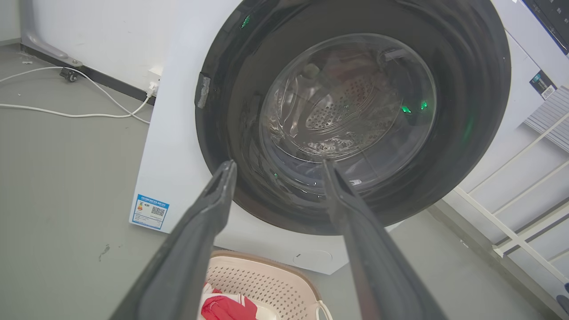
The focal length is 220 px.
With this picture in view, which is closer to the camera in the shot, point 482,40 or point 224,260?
point 482,40

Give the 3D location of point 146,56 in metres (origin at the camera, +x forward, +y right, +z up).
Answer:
(0.888, -0.572, 0.403)

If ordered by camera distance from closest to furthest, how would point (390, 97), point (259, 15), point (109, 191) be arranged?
point (259, 15)
point (390, 97)
point (109, 191)

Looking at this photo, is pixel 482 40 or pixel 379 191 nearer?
pixel 482 40

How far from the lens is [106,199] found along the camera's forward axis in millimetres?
580

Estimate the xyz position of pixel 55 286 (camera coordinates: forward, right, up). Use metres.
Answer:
(0.395, -0.451, -0.265)

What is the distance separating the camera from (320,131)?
46.8 centimetres

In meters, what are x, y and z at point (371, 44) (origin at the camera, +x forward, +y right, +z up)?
(0.327, 0.133, 0.165)

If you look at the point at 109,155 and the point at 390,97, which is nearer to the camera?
the point at 390,97

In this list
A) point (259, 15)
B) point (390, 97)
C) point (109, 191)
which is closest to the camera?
point (259, 15)

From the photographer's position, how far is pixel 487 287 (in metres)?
1.13

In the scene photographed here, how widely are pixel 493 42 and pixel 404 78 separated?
4.76 inches

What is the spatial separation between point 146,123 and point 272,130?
707mm

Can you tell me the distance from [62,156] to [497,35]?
1013 mm

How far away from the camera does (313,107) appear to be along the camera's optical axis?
1.418 feet

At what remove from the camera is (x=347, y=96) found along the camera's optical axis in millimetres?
420

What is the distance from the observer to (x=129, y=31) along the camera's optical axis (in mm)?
828

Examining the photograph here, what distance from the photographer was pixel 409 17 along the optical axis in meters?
0.29

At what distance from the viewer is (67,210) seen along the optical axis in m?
0.51

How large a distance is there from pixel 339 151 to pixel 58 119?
916 millimetres

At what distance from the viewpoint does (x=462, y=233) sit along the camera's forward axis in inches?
59.44

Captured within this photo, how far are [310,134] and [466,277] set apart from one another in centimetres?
135.4

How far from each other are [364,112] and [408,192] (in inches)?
7.52
